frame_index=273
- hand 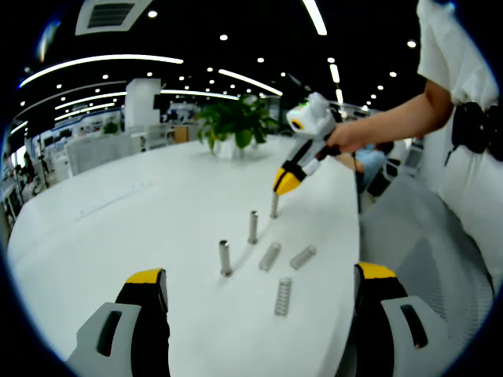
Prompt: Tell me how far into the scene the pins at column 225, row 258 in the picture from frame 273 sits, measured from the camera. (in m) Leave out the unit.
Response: 0.194

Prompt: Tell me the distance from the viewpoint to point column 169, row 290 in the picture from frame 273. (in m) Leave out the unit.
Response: 0.167

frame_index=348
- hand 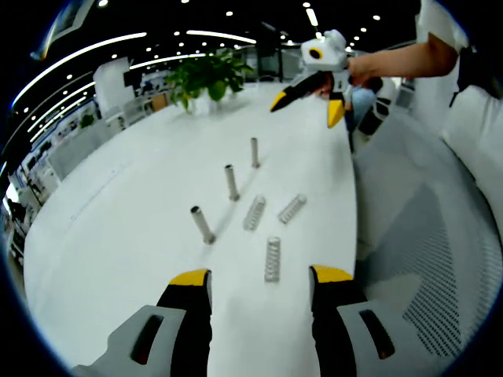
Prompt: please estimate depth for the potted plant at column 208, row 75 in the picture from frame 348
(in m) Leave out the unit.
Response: 0.500

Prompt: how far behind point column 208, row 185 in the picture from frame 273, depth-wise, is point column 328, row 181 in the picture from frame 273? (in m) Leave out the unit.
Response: 0.108

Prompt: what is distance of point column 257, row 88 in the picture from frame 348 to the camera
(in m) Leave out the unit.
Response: 1.128

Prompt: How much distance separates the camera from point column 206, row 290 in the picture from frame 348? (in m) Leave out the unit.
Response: 0.082

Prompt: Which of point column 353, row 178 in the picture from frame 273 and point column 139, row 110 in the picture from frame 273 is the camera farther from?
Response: point column 139, row 110 in the picture from frame 273

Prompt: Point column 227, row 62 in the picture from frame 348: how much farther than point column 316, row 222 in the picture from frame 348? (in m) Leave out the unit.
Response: 0.295

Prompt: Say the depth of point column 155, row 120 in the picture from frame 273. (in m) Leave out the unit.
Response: 4.245

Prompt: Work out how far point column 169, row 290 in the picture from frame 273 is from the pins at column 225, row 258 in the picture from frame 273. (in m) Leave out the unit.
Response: 0.093

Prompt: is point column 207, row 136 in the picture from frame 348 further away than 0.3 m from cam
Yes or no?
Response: yes

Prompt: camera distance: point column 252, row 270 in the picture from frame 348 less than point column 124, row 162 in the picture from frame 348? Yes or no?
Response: yes

